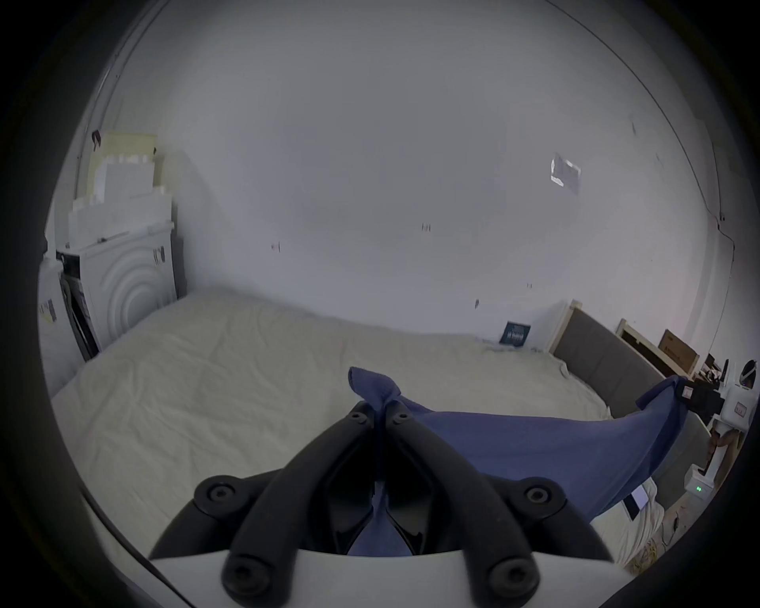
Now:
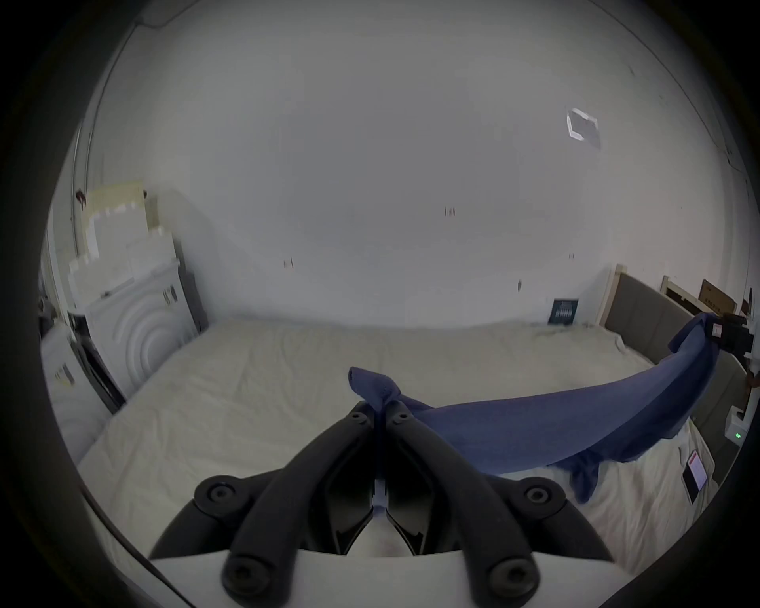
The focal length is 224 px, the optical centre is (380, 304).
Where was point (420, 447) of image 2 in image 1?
on the gripper
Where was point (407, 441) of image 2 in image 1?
on the gripper
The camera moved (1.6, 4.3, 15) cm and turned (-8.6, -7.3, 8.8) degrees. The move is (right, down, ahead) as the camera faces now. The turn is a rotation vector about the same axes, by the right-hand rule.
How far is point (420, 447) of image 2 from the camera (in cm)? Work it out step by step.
In image 1: it moves with the camera, so can't triangulate
Depth ≈ 6.8 cm
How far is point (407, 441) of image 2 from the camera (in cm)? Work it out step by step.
In image 1: it moves with the camera, so can't triangulate
Depth ≈ 7.2 cm
